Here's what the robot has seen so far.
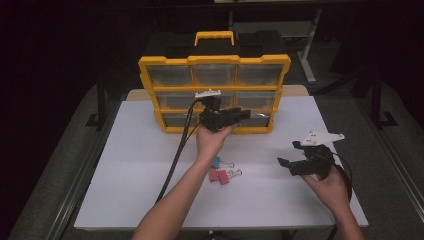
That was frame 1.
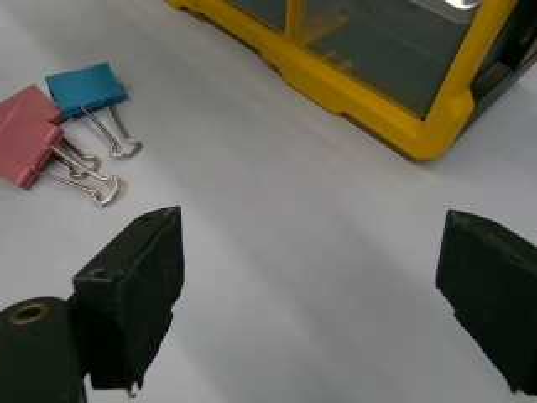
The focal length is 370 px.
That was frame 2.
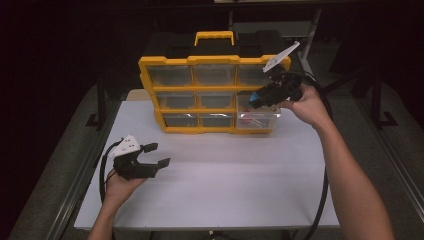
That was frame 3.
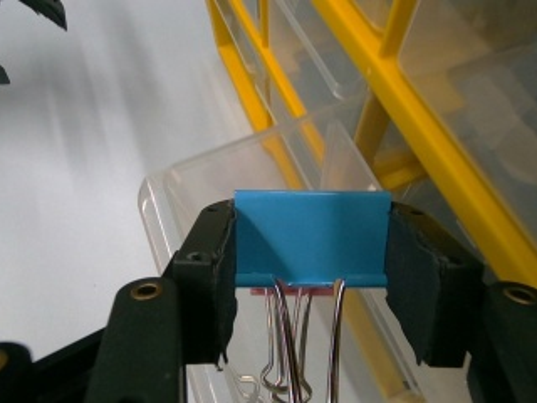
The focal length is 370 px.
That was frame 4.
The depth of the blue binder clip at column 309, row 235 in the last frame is 8 centimeters.
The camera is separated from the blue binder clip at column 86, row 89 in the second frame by 25 centimeters.
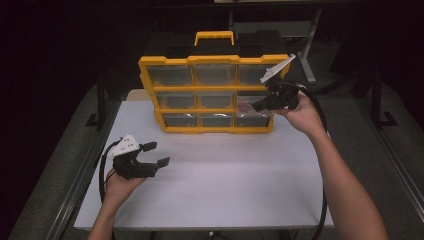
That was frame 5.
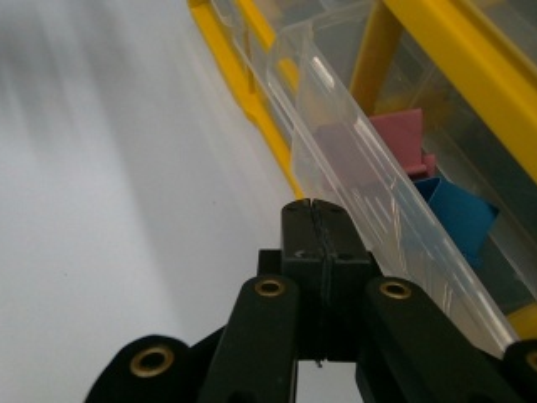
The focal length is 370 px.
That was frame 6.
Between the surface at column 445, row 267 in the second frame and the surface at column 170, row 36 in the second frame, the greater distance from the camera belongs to the surface at column 170, row 36 in the second frame.
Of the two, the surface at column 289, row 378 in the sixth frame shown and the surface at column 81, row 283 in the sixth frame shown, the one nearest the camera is the surface at column 289, row 378 in the sixth frame shown.
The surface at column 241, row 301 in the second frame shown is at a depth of 18 centimeters.
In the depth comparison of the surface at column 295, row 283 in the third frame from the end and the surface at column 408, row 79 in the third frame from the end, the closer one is the surface at column 295, row 283 in the third frame from the end.
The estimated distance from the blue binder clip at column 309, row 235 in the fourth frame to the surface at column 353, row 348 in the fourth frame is 23 centimeters.
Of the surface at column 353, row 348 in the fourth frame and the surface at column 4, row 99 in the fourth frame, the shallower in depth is the surface at column 353, row 348 in the fourth frame.
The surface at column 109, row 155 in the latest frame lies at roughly 33 centimeters from the camera.
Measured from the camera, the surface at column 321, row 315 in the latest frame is 8 centimeters away.
